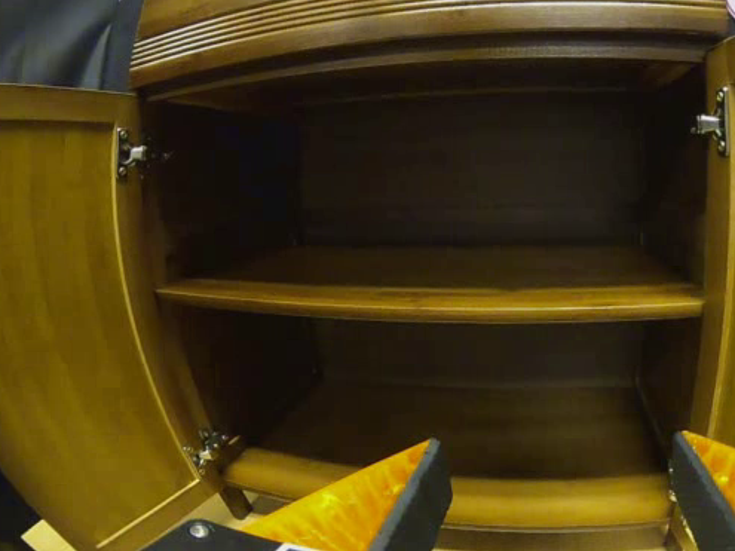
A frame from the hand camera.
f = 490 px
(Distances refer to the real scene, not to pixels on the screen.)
If I drew a straight line from the point at (361, 168) to the point at (144, 202), how long would it be?
The real-world distance between the point at (361, 168) and the point at (144, 202) is approximately 38 cm.
What distance is the point at (559, 238) from the camera at?
The picture puts the point at (559, 238) at a depth of 71 cm.
From this vantage point, how far off is the point at (367, 539)?
From where the picture was taken, the point at (367, 539) is about 11 cm away.
What's the range from the camera to the point at (270, 12)?
From the lens, the point at (270, 12) is about 38 cm away.
